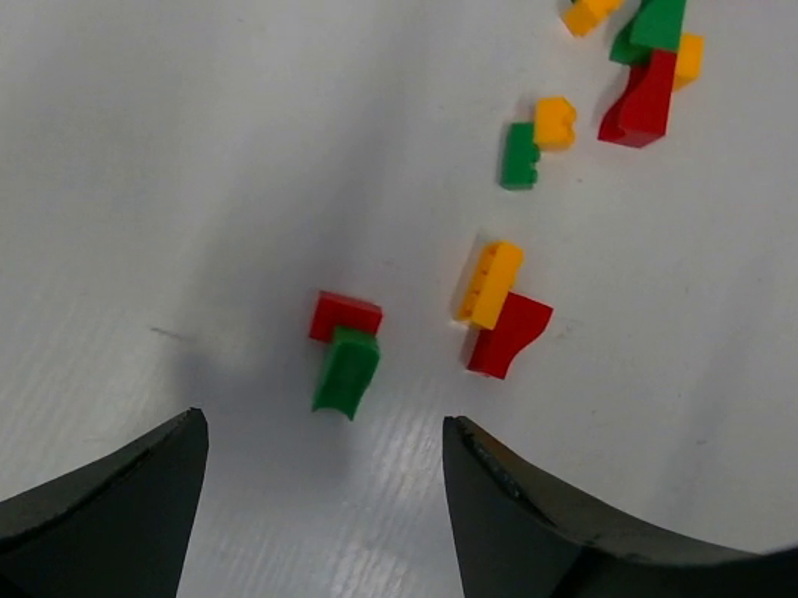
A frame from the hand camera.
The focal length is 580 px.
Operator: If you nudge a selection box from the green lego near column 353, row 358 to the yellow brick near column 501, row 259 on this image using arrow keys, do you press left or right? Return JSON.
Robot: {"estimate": "right"}
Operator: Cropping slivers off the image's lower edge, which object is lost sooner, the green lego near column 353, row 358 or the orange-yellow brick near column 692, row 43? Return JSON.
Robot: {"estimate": "the green lego"}
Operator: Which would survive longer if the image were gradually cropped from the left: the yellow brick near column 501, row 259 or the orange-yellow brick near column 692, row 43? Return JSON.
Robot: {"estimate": "the orange-yellow brick"}
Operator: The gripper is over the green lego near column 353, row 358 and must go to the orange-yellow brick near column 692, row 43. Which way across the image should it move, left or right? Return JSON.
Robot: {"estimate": "right"}
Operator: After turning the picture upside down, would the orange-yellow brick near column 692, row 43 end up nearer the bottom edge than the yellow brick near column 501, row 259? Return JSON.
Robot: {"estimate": "yes"}
